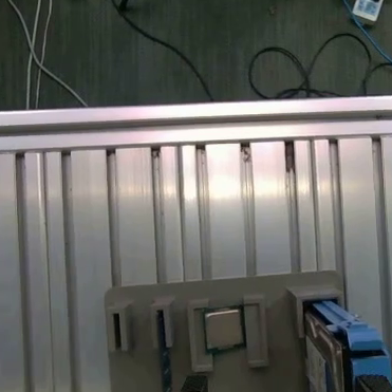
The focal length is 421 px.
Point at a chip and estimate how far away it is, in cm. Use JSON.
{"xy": [224, 331], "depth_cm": 35.5}
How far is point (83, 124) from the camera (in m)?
0.373
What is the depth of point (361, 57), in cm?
124.7
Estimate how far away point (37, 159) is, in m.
0.369
